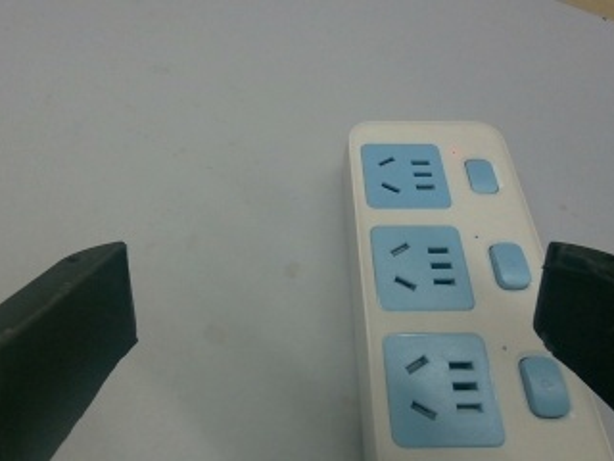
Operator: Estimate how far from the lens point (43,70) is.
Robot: 9.7 inches.
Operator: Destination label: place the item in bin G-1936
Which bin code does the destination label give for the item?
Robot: The label gives bin G-1936.
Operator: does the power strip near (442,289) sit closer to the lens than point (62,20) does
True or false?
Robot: True.
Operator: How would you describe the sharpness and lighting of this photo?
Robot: Slightly soft, with dim, even lighting
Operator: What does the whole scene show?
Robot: A white power strip with light blue socket panels and matching switches lies on a plain, pale grey surface. Dark gripper fingers reach in from the left and right edges of the view.
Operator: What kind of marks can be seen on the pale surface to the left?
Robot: Faint, blurry spots or smudges
